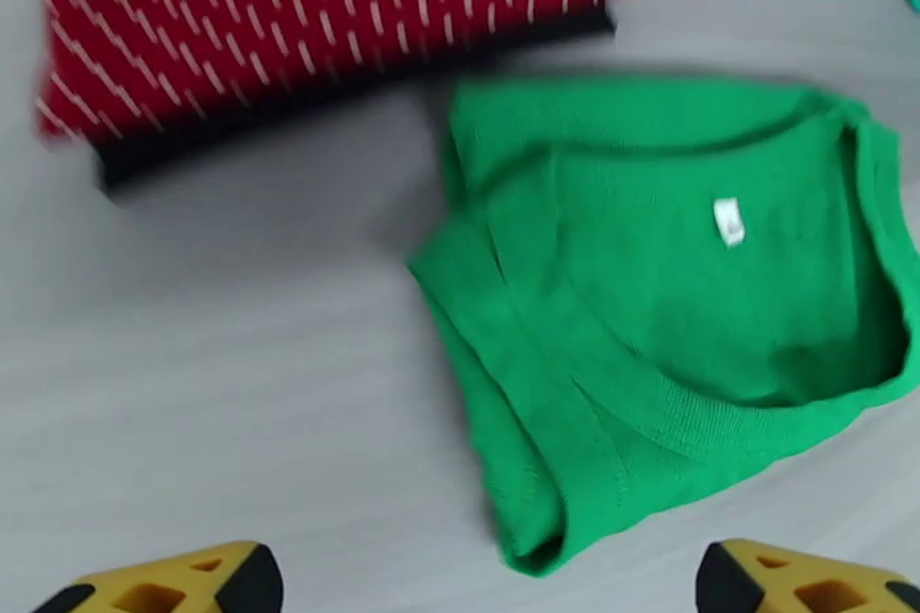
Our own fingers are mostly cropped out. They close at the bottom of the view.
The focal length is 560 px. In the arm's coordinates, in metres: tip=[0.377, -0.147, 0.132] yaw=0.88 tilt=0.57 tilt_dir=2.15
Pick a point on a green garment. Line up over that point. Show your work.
Green garment: pixel (665, 325)
Spot straight below the gripper: (417, 464)
Gap right in the picture ≈ 0.101 m
Gap up in the picture ≈ 0.054 m
Picture right, in the arm's axes = (cos(yaw), sin(yaw)) = (cos(0.88), sin(0.88)) = (0.637, 0.771)
Picture up, in the arm's axes = (-sin(yaw), cos(yaw)) = (-0.771, 0.637)
Move = gap right × picture right + gap up × picture up = 0.101 × (0.637, 0.771) + 0.054 × (-0.771, 0.637) = (0.023, 0.112) m
Target = tip + move = (0.377, -0.147) + (0.023, 0.112) = (0.400, -0.035) m
Distance to move = √(0.023² + 0.112²) = 0.114 m
Already lined up (within 0.02 m)? 0.114 ≥ 0.02, so no
